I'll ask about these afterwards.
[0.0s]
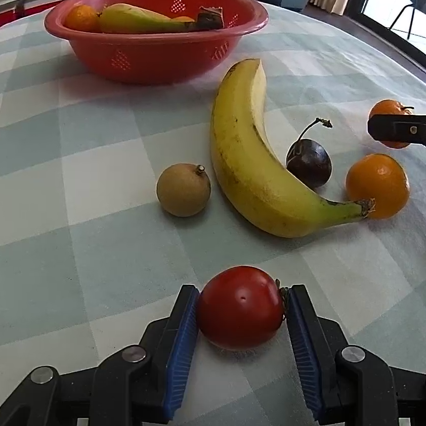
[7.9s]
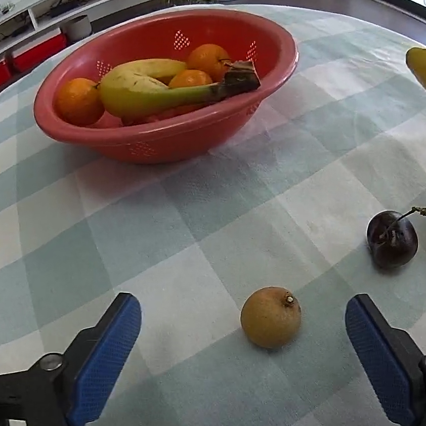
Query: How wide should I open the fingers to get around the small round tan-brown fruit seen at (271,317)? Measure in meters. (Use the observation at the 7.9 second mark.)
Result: 0.028 metres.
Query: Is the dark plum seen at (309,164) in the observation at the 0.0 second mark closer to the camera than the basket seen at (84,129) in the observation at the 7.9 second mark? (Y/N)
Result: N.
